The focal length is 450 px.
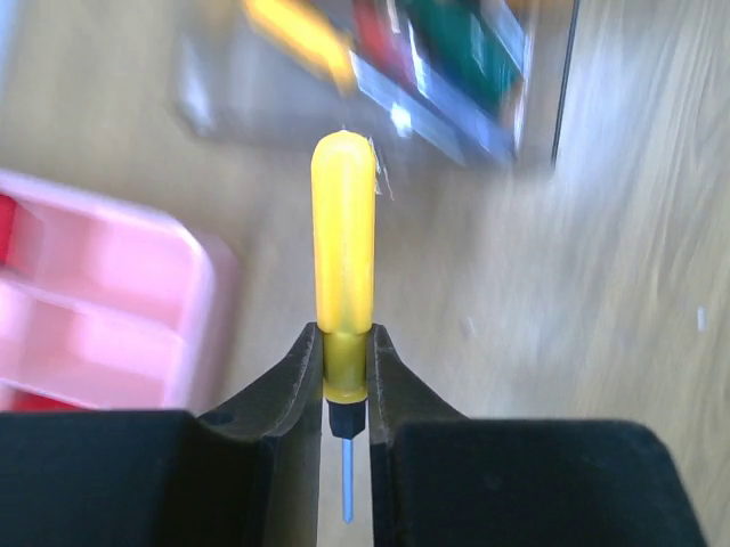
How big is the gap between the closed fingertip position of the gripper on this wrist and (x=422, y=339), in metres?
0.179

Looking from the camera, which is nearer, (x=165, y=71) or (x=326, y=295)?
(x=326, y=295)

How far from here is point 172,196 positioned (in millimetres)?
320

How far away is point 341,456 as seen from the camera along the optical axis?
32.9 cm

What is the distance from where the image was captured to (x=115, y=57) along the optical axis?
0.315m

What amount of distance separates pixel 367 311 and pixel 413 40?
0.156 meters

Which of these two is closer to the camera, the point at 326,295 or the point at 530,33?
the point at 326,295

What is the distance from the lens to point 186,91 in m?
0.314

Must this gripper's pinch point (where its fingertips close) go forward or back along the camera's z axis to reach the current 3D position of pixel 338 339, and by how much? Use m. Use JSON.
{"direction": "back", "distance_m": 0.020}

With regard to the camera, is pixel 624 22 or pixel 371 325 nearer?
pixel 371 325

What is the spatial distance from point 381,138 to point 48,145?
0.795 feet

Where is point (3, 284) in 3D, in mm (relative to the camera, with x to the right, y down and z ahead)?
(-215, 3, 261)

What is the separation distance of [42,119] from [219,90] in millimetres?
132

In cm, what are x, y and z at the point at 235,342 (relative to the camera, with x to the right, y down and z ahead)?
(-9.7, 4.6, 32.7)

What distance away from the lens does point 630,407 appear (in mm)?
319

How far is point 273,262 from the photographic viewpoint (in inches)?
12.64

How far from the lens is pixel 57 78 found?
31.8cm

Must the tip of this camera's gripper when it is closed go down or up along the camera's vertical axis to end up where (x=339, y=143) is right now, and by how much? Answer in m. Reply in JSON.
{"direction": "up", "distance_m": 0.052}

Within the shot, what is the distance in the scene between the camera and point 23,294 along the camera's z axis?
0.905ft

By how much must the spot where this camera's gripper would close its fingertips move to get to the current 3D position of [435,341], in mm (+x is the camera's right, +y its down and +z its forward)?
(54, 26, 171)

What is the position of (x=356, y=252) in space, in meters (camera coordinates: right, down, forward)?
(-0.003, -0.007, 0.118)

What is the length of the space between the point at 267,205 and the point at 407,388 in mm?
252

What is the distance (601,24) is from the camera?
301 mm

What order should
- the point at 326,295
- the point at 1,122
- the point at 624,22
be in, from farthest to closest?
the point at 1,122, the point at 624,22, the point at 326,295

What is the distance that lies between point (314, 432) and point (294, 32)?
19.9cm

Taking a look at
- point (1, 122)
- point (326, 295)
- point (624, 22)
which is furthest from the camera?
point (1, 122)

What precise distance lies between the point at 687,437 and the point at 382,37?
1.109 ft
